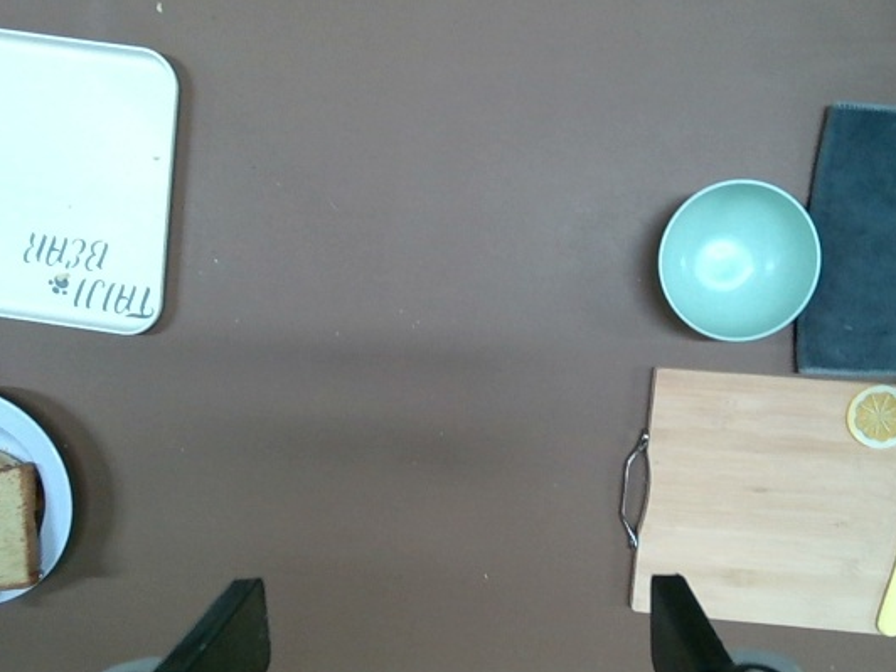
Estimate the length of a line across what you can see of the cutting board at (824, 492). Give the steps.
Actual size ~ 23.5 cm
Edge pixels: (812, 626), (835, 381)
Size in pixels = sqrt((835 - 812)**2 + (626 - 381)**2) = 246 px
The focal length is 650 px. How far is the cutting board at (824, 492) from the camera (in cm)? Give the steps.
Distance from the camera = focal length * actual size / size in pixels = 650 * 23.5 / 246 = 62.1 cm
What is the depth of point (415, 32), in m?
0.585
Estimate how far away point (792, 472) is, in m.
0.599
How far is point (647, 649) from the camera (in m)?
0.639
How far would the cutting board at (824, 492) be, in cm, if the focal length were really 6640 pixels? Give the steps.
Distance from the camera = focal length * actual size / size in pixels = 6640 * 23.5 / 246 = 634.3 cm
